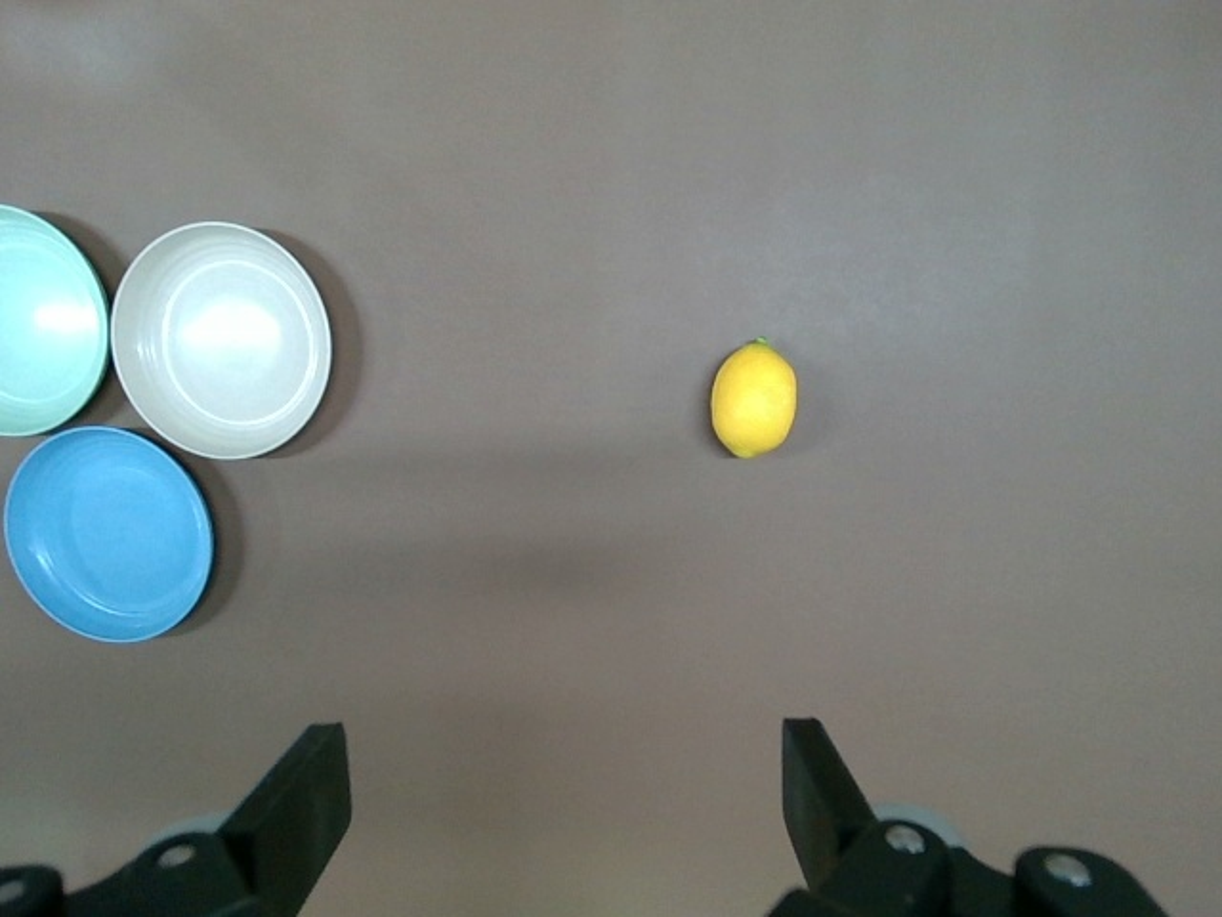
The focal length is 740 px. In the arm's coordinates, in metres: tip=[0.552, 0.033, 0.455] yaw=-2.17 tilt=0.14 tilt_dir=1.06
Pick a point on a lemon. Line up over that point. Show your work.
Lemon: pixel (757, 383)
Going straight down, the gripper lands at: (672, 462)
Error right in the picture ≈ 0.066 m
Error up in the picture ≈ 0.067 m
Picture right, in the arm's axes = (cos(yaw), sin(yaw)) = (cos(-2.17), sin(-2.17)) = (-0.564, -0.826)
Picture up, in the arm's axes = (-sin(yaw), cos(yaw)) = (0.826, -0.564)
Move = error right × picture right + error up × picture up = 0.066 × (-0.564, -0.826) + 0.067 × (0.826, -0.564) = (0.018, -0.092) m
Goal = tip + move = (0.552, 0.033) + (0.018, -0.092) = (0.570, -0.059) m
Distance to move = √(0.018² + (-0.092)²) = 0.094 m
Lined up before the move (within 0.02 m)? 0.094 ≥ 0.02, so no
